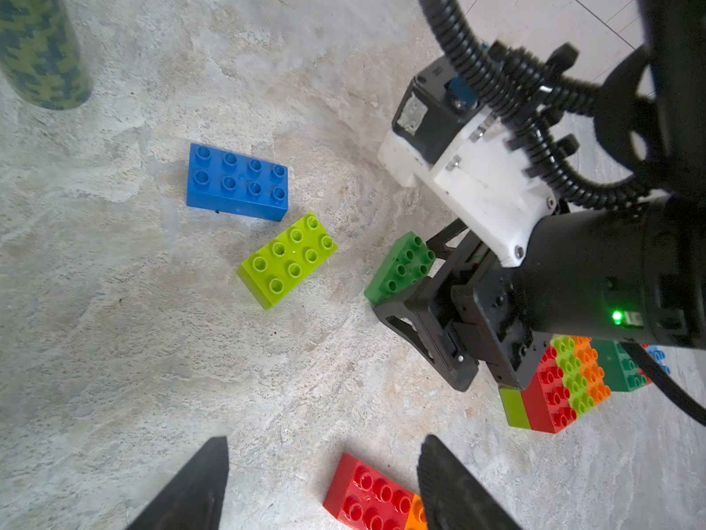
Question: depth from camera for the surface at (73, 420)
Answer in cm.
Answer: 12.6

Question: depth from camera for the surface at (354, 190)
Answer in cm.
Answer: 25.4

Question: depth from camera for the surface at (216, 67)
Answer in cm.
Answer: 21.8

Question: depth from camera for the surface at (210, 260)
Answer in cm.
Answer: 17.9

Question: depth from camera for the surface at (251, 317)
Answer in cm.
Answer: 18.2

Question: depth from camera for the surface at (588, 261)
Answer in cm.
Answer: 13.5

